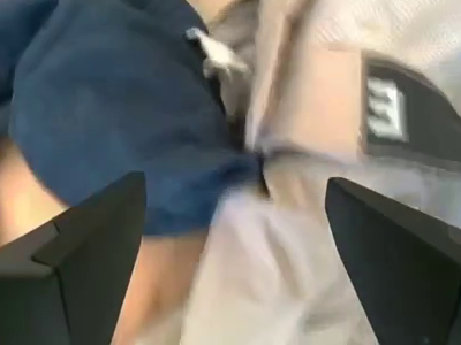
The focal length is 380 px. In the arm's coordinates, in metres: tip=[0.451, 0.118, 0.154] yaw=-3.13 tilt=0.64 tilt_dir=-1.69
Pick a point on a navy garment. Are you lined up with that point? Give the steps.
Navy garment: pixel (69, 32)
Going straight down, the gripper lands at: (191, 227)
Offset right in the image ≈ -0.073 m
Offset up in the image ≈ 0.097 m
Image right, in the arm's axes = (cos(yaw), sin(yaw)) = (cos(-3.13), sin(-3.13)) = (-1.000, -0.012)
Image up, in the arm's axes = (-sin(yaw), cos(yaw)) = (0.012, -1.000)
Move = offset right × image right + offset up × image up = -0.073 × (-1.000, -0.012) + 0.097 × (0.012, -1.000) = (0.074, -0.096) m
Goal = tip + move = (0.451, 0.118) + (0.074, -0.096) = (0.525, 0.022) m
Length of the move = √(0.074² + (-0.096)²) = 0.121 m
Lined up (within 0.02 m)? 0.121 ≥ 0.02, so no
